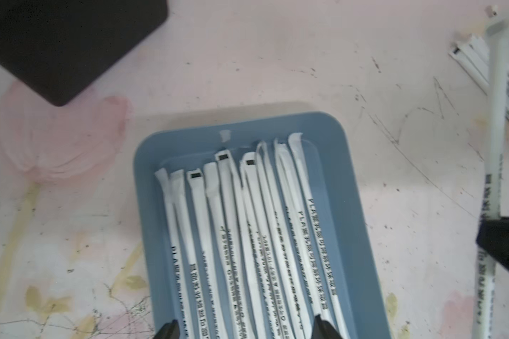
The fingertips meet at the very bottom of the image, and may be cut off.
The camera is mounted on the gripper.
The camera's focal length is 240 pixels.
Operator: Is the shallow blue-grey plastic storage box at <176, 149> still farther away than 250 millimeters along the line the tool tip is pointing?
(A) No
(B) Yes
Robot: (A)
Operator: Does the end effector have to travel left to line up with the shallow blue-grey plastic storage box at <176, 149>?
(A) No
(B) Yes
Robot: (B)
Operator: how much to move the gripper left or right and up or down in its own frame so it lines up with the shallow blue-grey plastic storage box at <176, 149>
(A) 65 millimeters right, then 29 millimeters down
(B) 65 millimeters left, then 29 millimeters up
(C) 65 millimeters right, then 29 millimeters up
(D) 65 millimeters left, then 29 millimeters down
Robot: (B)
